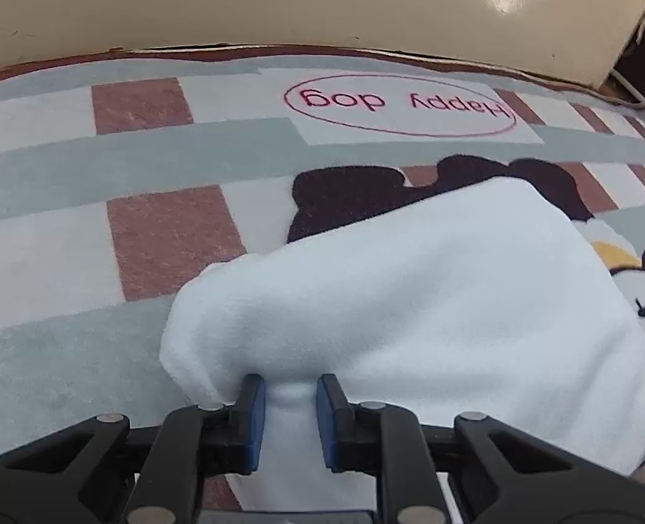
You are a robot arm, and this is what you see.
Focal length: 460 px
Question: Tell me the distance from the viewpoint to the white garment at (432,292).
[1] 68.4 centimeters [2] 33.5 centimeters [3] 16.4 centimeters [4] 8.1 centimeters
Answer: 3

Question: What is the distance between the camera and point (295,42)?
[1] 9.4 centimeters [2] 95.5 centimeters [3] 44.0 centimeters [4] 20.3 centimeters
Answer: 3

Question: Tell me which of point (378,108) and point (133,43) is more distant from the lens.
[1] point (133,43) [2] point (378,108)
Answer: 2

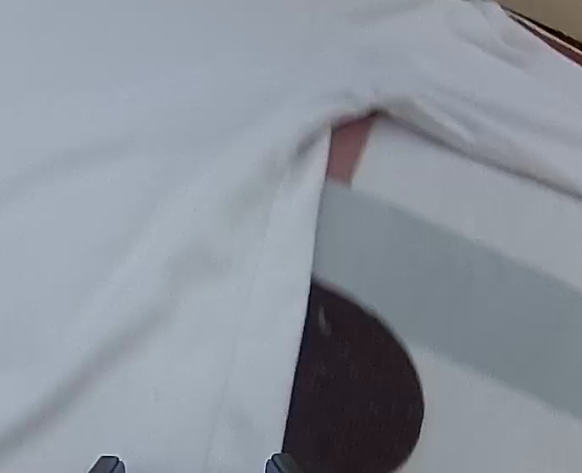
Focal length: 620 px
Question: Tell me the distance from the viewpoint to point (12,125).
[1] 21.1 centimeters [2] 35.6 centimeters [3] 7.4 centimeters [4] 12.5 centimeters
Answer: 1

Question: What is the distance between the camera and point (542,327)?
[1] 10.0 centimeters [2] 20.1 centimeters [3] 40.5 centimeters [4] 81.5 centimeters
Answer: 2

Question: Tell me which of point (275,233) and point (58,331) is more distant from the lens.
[1] point (58,331) [2] point (275,233)
Answer: 2

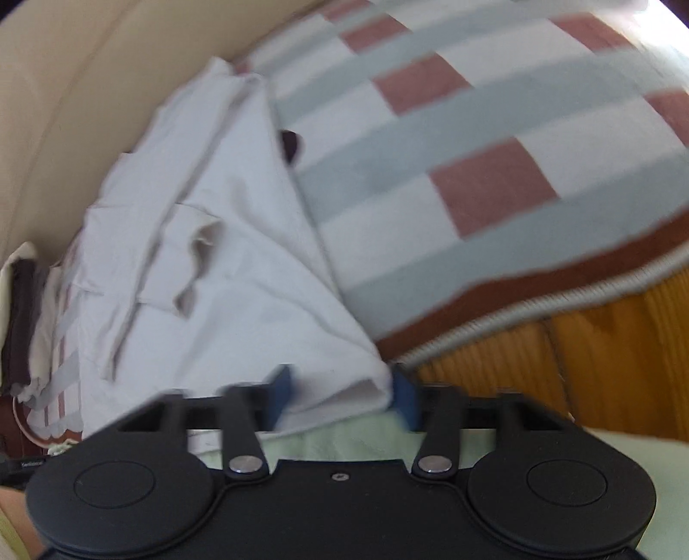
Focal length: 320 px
Question: Tell me the distance from the viewpoint to the checked blanket at (452,129).
[1] 19.6 centimeters [2] 37.1 centimeters [3] 10.4 centimeters
Answer: 1

Question: What is the distance between the camera and point (158,411)?
[1] 5.1 centimeters [2] 3.3 centimeters [3] 7.9 centimeters
Answer: 3

Question: Tell me which of point (291,222) and the wooden board at (560,344) is more distant from the lens.
[1] the wooden board at (560,344) [2] point (291,222)
Answer: 2

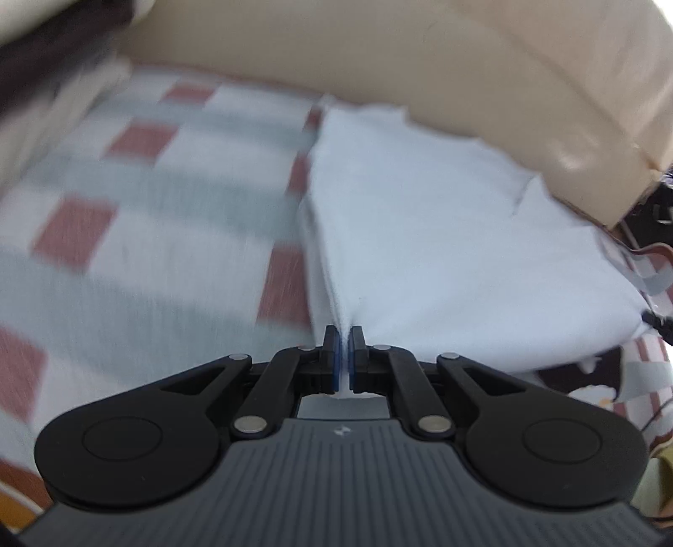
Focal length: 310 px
Question: Tell me the distance from the viewpoint to point (373,384).
[1] 32.9 centimeters [2] 10.5 centimeters [3] 58.2 centimeters [4] 18.6 centimeters
Answer: 2

Question: What is the distance between the camera and the rug at (139,236)?
[1] 64.3 centimeters [2] 22.0 centimeters [3] 109.8 centimeters [4] 37.6 centimeters
Answer: 2

Question: Tell me which of the sofa at (484,76) and point (79,306) is more distant from the lens.
[1] point (79,306) [2] the sofa at (484,76)
Answer: 2

